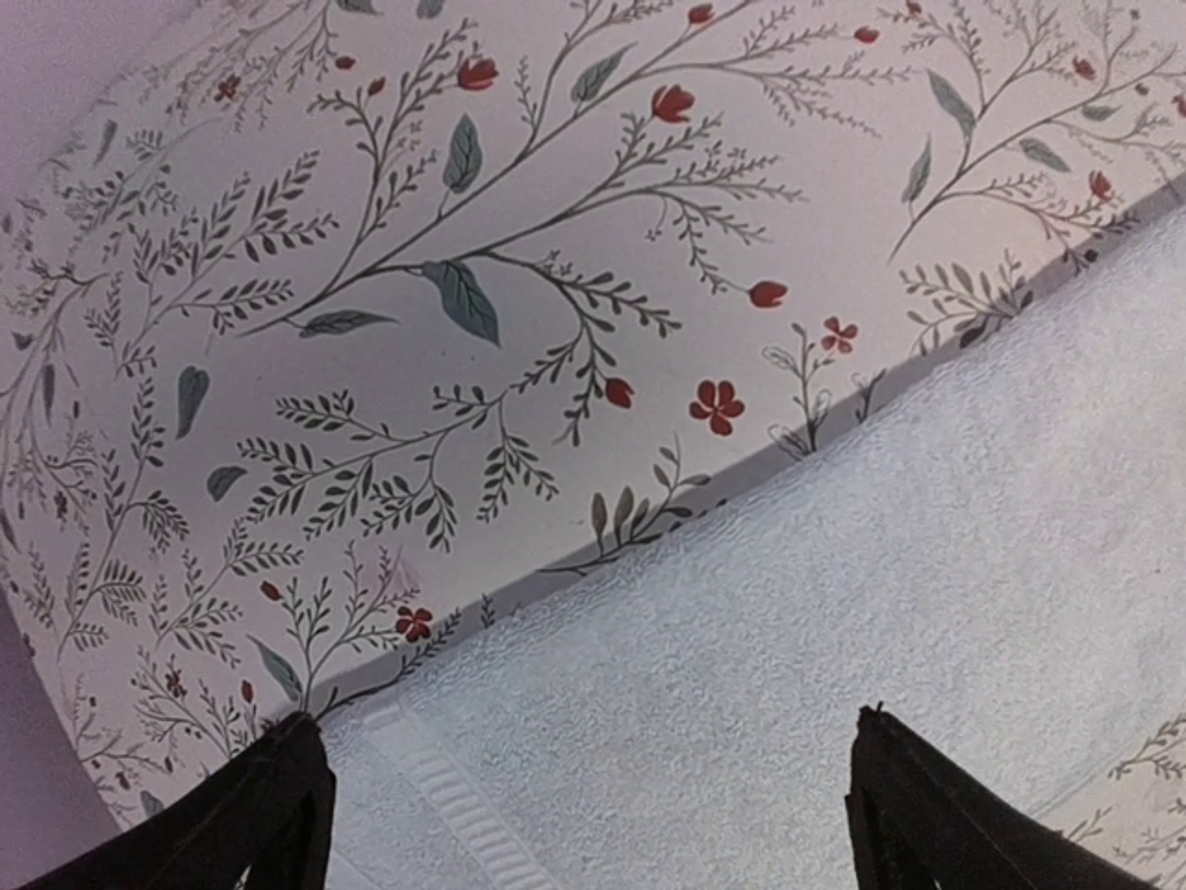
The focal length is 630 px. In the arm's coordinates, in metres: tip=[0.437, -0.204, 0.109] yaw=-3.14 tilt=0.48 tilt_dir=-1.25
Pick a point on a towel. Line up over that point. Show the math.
Towel: pixel (970, 566)
Where the gripper would land: (643, 602)
Offset right in the image: about 0.108 m
Offset up in the image: about 0.011 m
Image right, in the arm's axes = (cos(yaw), sin(yaw)) = (cos(-3.14), sin(-3.14)) = (-1.000, -0.002)
Image up, in the arm's axes = (-sin(yaw), cos(yaw)) = (0.002, -1.000)
Move = offset right * image right + offset up * image up = 0.108 * (-1.000, -0.002) + 0.011 * (0.002, -1.000) = (-0.108, -0.011) m
New position = tip + move = (0.437, -0.204) + (-0.108, -0.011) = (0.329, -0.215) m
Distance to move = sqrt((-0.108)^2 + (-0.011)^2) = 0.109 m
Lined up before the move (within 0.02 m)? 0.109 >= 0.02, so no
